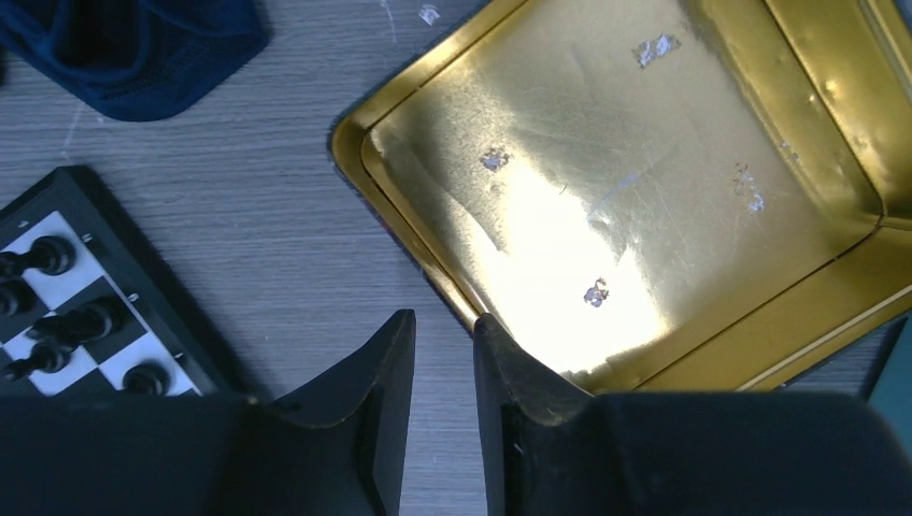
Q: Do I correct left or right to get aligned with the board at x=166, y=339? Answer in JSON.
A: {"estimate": "left"}
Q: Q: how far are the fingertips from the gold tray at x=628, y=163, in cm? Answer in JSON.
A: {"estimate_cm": 11.3}
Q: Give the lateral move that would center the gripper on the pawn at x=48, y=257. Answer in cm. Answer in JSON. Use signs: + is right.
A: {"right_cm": -16.6}
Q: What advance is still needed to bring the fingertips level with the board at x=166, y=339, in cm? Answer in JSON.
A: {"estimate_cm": 2.6}
